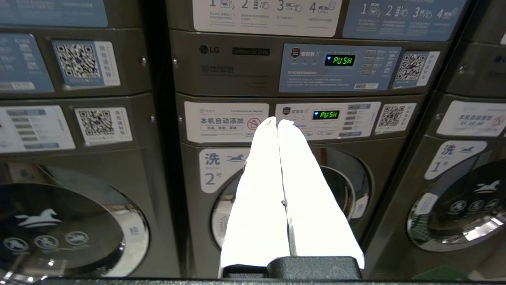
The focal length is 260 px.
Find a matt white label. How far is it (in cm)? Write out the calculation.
Location: (306, 18)
Opposite edges: (193, 18), (338, 18)
Apparent span = 338 − 193 = 145 px
Real span ≈ 28.5 cm
Distance from the camera = focal length × real span ÷ apparent span = 260 × 28.5 ÷ 145 = 51.1 cm
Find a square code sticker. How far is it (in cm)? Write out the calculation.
Location: (104, 124)
Opposite edges: (80, 127), (128, 122)
Apparent span = √((128 − 80)² + (127 − 122)²) = 48 px
Real span ≈ 10.2 cm
Distance from the camera = focal length × real span ÷ apparent span = 260 × 10.2 ÷ 48 = 55.2 cm
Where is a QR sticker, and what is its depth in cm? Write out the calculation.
Location: (76, 54)
Opposite edges: (78, 43), (78, 77)
Apparent span = 77 − 43 = 34 px
Real span ≈ 6.5 cm
Distance from the camera = focal length × real span ÷ apparent span = 260 × 6.5 ÷ 34 = 49.7 cm
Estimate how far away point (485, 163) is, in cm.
83.0
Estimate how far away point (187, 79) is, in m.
0.547
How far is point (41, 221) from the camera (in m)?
0.706
